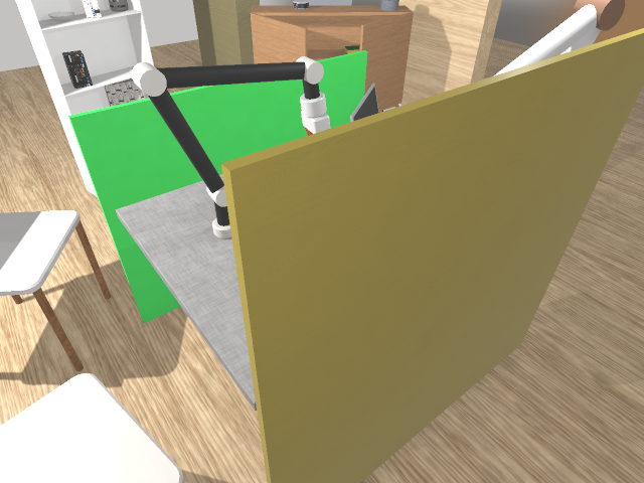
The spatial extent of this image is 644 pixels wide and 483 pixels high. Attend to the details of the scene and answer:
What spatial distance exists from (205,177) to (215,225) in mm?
164

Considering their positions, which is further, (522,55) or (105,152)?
(105,152)

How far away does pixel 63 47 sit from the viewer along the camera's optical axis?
2.266 metres

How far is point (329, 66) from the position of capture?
1.790 metres

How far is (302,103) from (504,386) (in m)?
1.271

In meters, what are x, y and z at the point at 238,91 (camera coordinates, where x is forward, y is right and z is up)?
(1.592, -0.301, 0.545)

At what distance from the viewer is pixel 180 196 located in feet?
4.591

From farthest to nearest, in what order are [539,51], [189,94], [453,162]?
[189,94]
[539,51]
[453,162]

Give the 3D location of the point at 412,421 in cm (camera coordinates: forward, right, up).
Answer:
(139.0, 28.5, -56.7)

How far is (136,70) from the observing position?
2.984 ft

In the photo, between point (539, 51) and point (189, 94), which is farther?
point (189, 94)

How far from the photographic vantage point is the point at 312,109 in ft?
3.875

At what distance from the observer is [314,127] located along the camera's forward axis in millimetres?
1203

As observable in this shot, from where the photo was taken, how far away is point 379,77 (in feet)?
7.797

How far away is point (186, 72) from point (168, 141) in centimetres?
62.2

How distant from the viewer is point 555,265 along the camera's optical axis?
59.67 inches

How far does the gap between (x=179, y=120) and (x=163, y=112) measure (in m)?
0.039

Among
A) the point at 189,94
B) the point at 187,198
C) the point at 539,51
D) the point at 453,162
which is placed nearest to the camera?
the point at 453,162

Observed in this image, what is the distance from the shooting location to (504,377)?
168.7cm

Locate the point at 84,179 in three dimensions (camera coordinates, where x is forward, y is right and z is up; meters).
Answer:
(2.615, -1.415, 0.368)

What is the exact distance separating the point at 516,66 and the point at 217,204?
0.845 meters

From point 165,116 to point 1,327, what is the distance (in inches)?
57.77
